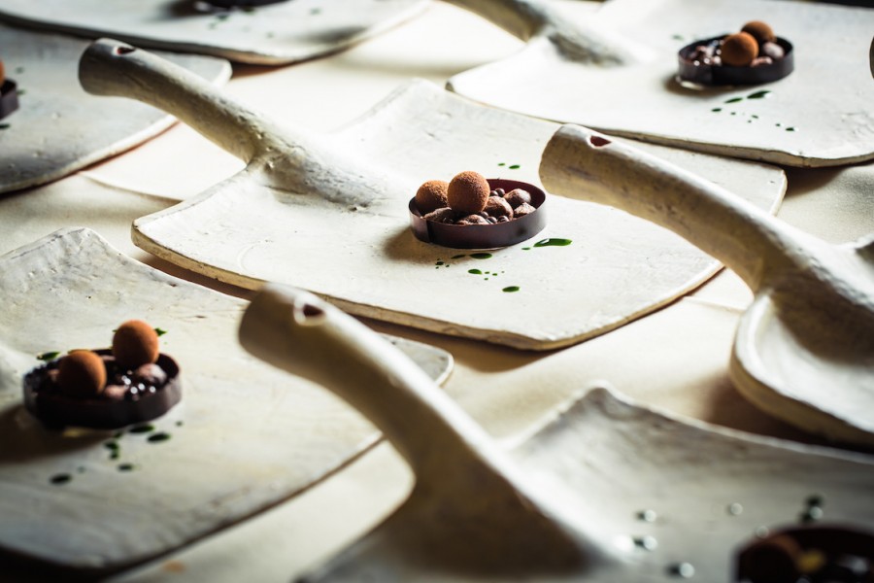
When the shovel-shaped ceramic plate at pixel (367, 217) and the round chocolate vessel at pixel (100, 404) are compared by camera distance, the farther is the shovel-shaped ceramic plate.
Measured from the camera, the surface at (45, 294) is 73.9cm away.
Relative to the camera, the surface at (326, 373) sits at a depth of 59.4cm.
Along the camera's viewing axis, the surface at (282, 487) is 60.6cm out.
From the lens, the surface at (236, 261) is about 76.1cm away.
